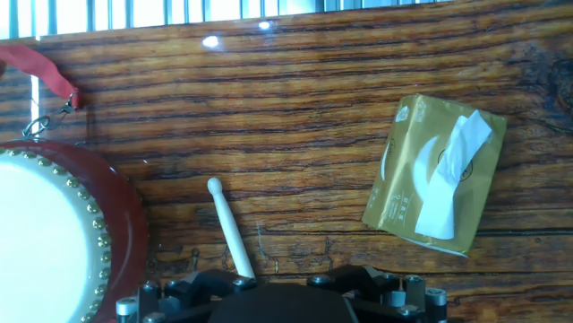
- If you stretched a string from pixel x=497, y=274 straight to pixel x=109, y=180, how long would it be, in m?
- Estimated: 0.396 m.
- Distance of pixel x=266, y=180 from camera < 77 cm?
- yes
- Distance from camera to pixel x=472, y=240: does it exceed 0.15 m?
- yes
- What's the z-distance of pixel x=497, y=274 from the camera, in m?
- Around 0.427 m.
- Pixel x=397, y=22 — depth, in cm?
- It's 42.5 cm away.
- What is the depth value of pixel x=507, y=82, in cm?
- Its depth is about 42.6 cm.
